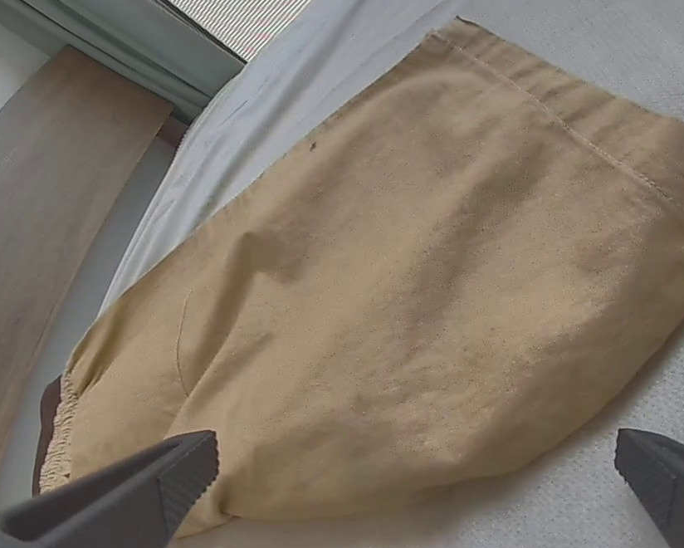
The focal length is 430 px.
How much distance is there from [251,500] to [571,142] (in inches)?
7.09

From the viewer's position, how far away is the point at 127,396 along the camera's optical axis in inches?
10.71

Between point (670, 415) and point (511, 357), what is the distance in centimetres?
4.4

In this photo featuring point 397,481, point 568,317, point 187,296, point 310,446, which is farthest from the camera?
point 187,296

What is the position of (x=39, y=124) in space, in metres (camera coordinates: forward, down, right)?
(0.981, -0.358, -0.804)

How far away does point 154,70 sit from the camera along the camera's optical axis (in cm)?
113.7

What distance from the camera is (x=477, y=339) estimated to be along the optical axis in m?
0.122

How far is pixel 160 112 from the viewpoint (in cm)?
123.0

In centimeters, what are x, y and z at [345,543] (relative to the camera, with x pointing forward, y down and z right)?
(15.7, 10.5, -0.1)

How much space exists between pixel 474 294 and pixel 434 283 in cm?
1.6

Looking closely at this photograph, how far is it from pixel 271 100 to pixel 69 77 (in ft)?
2.897

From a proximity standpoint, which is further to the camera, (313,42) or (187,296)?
(313,42)

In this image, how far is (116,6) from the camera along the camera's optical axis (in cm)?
96.6

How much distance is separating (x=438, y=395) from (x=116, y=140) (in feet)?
4.111

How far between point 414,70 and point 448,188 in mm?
129

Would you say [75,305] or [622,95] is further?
[75,305]

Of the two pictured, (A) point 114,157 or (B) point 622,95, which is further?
(A) point 114,157

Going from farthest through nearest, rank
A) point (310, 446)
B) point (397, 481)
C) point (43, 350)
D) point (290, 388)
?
1. point (43, 350)
2. point (290, 388)
3. point (310, 446)
4. point (397, 481)

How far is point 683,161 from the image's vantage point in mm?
90

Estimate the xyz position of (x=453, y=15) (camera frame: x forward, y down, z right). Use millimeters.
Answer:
(276, -191, 78)

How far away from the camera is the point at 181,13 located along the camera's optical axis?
1.079m

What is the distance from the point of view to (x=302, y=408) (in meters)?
0.155

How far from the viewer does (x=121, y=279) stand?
33.19 inches
